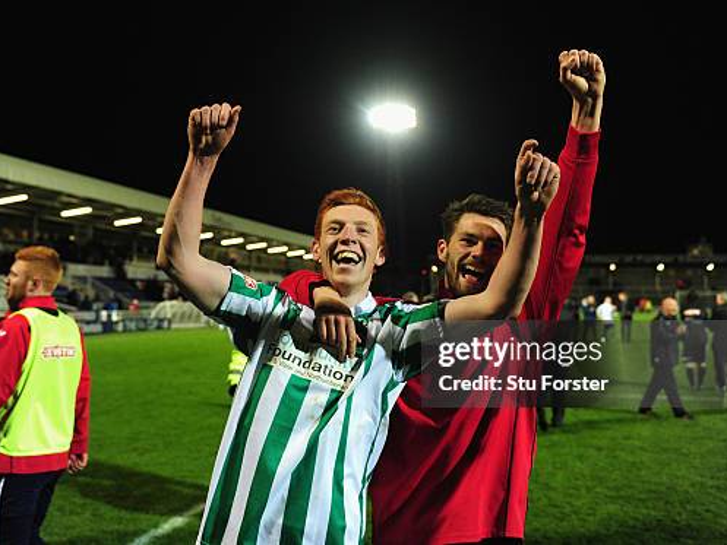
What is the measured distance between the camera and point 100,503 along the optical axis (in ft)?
17.8

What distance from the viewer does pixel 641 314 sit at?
49.5 meters

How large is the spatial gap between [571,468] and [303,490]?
5.69 meters

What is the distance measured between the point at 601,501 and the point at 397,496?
13.5 feet

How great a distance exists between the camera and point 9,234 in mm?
36069

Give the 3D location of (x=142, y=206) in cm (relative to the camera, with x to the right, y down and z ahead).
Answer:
(-1227, -365, 3565)

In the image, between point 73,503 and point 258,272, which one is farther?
point 258,272

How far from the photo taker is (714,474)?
6655 millimetres

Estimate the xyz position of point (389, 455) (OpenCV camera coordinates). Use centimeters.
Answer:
(9, 63, 225)

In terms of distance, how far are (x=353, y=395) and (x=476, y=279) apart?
0.68m

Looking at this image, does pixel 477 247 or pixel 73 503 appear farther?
pixel 73 503

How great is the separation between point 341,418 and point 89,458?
19.8 feet

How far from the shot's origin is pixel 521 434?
2.28m

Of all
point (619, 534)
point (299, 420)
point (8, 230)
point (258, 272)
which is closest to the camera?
point (299, 420)

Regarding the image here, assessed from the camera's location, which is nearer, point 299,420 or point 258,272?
point 299,420

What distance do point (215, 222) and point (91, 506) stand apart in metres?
35.2

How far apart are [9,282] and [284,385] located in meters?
2.25

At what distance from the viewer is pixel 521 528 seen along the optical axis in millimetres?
2204

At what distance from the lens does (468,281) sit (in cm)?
234

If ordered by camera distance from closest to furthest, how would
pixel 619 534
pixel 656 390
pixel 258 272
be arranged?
1. pixel 619 534
2. pixel 656 390
3. pixel 258 272

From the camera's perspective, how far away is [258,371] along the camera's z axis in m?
1.94

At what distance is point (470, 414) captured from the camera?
224 cm

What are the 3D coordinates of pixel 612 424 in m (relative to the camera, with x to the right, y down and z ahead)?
(3.54, 2.17, 9.38)
